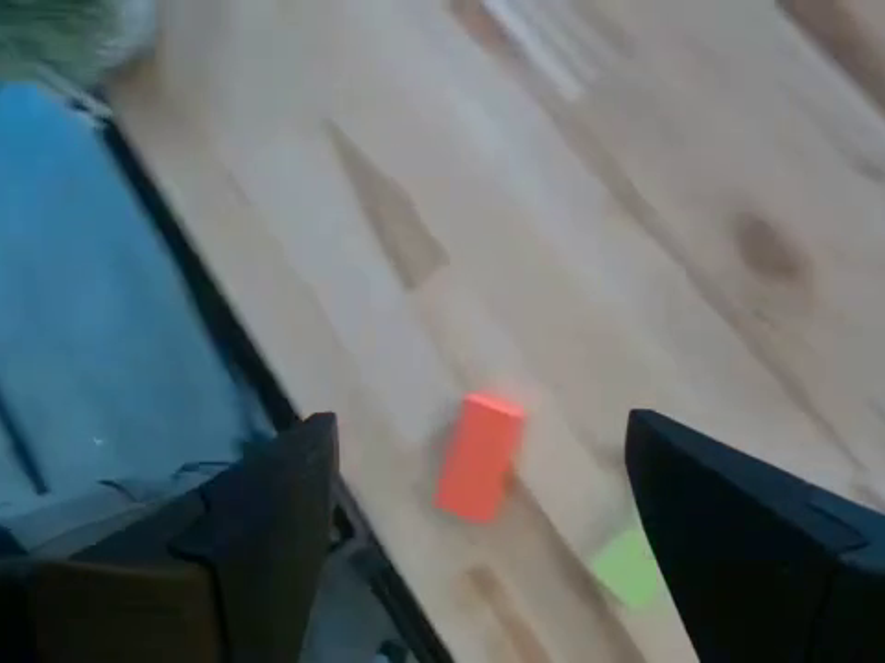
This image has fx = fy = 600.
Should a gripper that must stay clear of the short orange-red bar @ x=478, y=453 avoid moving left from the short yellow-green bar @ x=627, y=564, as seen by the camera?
yes
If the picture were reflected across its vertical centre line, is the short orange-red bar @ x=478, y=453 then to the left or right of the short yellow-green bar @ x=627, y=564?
right
